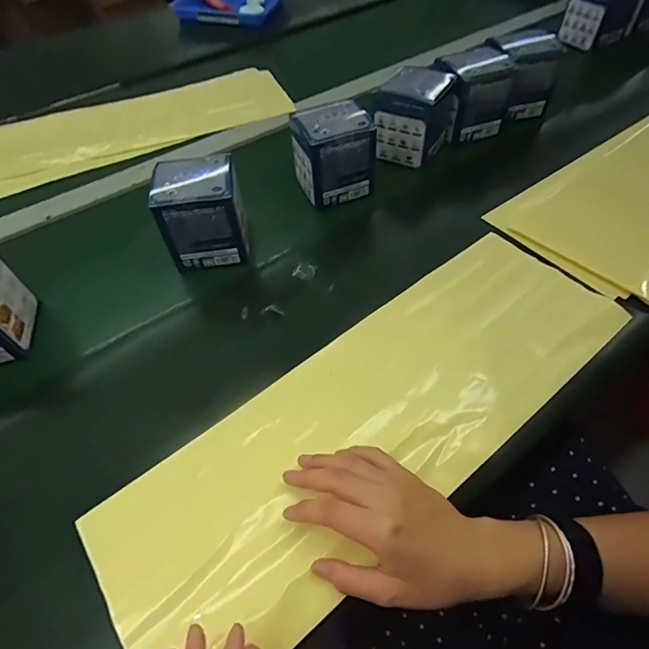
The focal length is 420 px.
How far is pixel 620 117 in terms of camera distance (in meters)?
0.708

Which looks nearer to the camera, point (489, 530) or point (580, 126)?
point (489, 530)

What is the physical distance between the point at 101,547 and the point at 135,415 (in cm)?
21.7

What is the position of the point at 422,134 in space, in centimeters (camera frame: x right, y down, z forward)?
(12.3, -23.8, 52.3)

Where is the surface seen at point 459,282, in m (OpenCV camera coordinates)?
(0.137, -0.042, 0.424)

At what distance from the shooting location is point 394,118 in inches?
20.89

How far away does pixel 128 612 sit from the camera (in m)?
0.287

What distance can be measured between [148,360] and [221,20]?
75.1 cm

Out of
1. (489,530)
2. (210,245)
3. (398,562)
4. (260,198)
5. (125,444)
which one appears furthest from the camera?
(260,198)

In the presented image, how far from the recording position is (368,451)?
0.321 m

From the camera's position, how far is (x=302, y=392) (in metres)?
0.379

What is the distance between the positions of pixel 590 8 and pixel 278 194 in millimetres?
591

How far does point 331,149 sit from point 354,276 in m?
0.151

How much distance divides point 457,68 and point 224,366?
19.20 inches

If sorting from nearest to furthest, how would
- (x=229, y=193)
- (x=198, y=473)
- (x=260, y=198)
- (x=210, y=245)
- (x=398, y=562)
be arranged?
(x=398, y=562) < (x=198, y=473) < (x=229, y=193) < (x=210, y=245) < (x=260, y=198)

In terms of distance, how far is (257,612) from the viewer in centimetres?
28.3

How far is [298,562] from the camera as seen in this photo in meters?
0.287

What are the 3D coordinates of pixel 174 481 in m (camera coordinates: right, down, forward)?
(-0.121, 0.126, 0.336)

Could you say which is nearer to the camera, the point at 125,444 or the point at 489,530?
the point at 489,530

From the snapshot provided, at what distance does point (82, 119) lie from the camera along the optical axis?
741 millimetres

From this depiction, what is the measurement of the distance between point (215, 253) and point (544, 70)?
0.537 metres

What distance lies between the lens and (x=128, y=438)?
0.504 meters

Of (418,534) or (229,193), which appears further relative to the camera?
(229,193)
